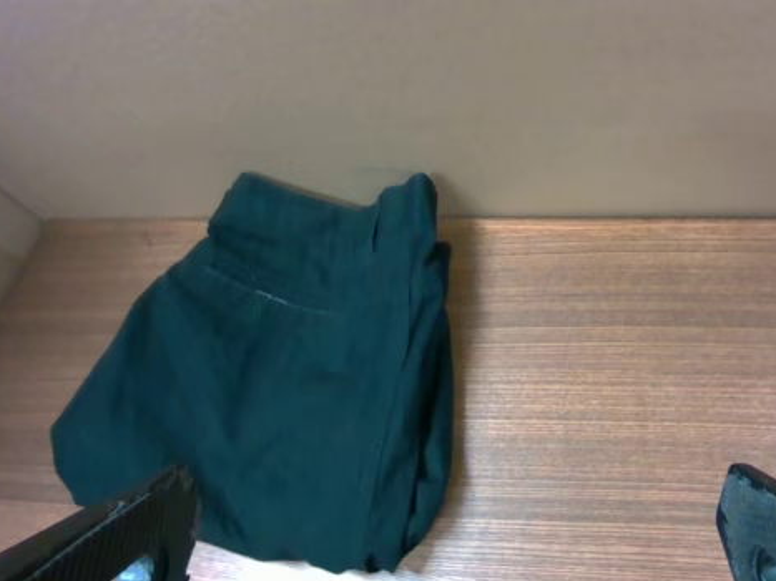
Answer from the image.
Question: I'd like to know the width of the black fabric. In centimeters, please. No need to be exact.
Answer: 26

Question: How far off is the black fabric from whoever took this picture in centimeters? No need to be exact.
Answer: 40

